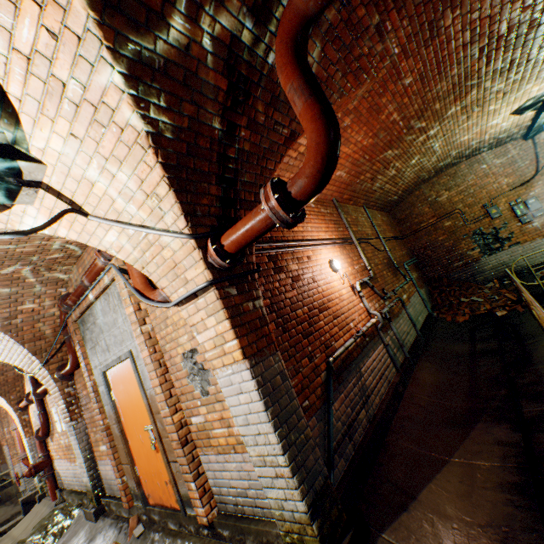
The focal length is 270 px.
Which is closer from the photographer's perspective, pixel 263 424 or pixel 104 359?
pixel 263 424

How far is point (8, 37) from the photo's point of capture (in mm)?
1514

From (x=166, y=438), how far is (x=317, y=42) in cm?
480

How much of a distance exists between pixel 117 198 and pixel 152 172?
1.59 ft

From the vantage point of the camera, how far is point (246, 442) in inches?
97.6

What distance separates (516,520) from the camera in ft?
7.54

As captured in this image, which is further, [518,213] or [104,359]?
[518,213]

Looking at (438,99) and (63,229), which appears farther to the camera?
(438,99)

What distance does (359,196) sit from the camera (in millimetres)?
7340

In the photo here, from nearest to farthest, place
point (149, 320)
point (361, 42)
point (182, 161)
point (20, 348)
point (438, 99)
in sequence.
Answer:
point (182, 161) → point (361, 42) → point (149, 320) → point (438, 99) → point (20, 348)

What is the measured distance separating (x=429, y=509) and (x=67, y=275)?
20.2 ft

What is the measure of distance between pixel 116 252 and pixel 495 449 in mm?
4668

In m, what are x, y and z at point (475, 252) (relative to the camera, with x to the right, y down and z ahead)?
(7.11, -0.67, 9.50)

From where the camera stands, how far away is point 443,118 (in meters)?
5.53

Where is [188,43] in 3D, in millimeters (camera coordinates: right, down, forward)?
(-571, -1557, 1855)

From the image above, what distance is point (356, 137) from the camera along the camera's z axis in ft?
15.4

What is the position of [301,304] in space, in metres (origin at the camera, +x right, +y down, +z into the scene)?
(0.40, 0.45, 3.70)

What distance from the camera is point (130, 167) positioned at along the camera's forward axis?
81.4 inches

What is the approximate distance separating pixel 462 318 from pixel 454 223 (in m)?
3.63

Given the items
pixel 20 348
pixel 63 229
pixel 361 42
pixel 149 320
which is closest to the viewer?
pixel 63 229

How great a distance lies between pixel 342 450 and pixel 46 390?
7269 mm

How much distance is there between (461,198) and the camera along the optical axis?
9539 millimetres

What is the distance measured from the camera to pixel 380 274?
678 cm
